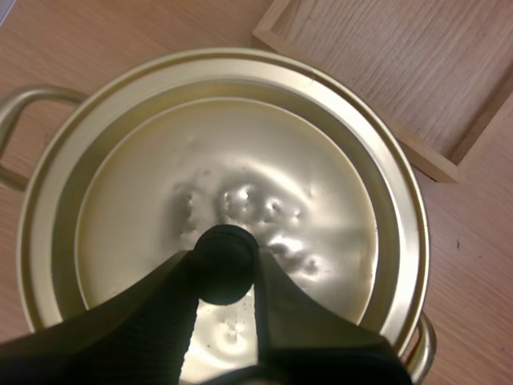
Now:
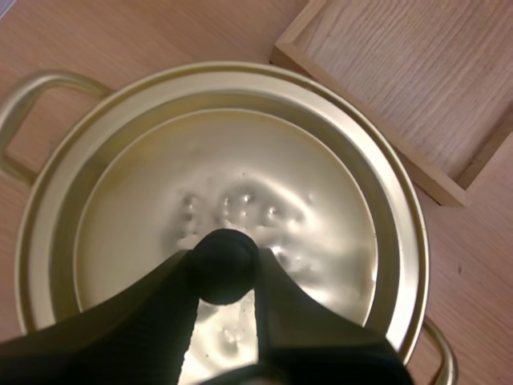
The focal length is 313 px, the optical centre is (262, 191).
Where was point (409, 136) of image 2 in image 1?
[399, 114]
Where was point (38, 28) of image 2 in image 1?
[30, 39]
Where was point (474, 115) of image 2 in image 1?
[468, 86]
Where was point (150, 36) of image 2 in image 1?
[134, 36]
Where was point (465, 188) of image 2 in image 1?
[457, 164]
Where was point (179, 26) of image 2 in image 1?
[161, 23]
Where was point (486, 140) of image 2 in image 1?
[481, 111]
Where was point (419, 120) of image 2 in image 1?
[408, 96]
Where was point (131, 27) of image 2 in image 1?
[115, 29]
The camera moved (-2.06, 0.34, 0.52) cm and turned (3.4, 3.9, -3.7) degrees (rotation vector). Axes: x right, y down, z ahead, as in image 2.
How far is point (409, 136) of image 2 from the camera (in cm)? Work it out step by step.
Match in image 1: (399, 114)
Lens distortion: small
Corrected for the turn = (399, 114) rotated by (-3.4, -3.9, 3.7) degrees = (377, 143)
Parallax in x = 377 - 409 = -32 px
Pixels from centre = 377 - 262 = 115 px
Depth = (focal length · move right - pixels from centre · move ahead) / parallax = (313 · (-2.06) - 115 · 0.52) / (-32) = (-644.78 - 59.8) / (-32) = -704.58 / (-32) = 22.0 cm
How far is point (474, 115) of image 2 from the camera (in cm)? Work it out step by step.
Match in image 1: (468, 86)
Lens distortion: small
Corrected for the turn = (468, 86) rotated by (-3.4, -3.9, 3.7) degrees = (441, 122)
Parallax in x = 441 - 474 = -33 px
Pixels from centre = 441 - 262 = 179 px
Depth = (focal length · move right - pixels from centre · move ahead) / parallax = (313 · (-2.06) - 179 · 0.52) / (-33) = (-644.78 - 93.08) / (-33) = -737.86 / (-33) = 22.4 cm
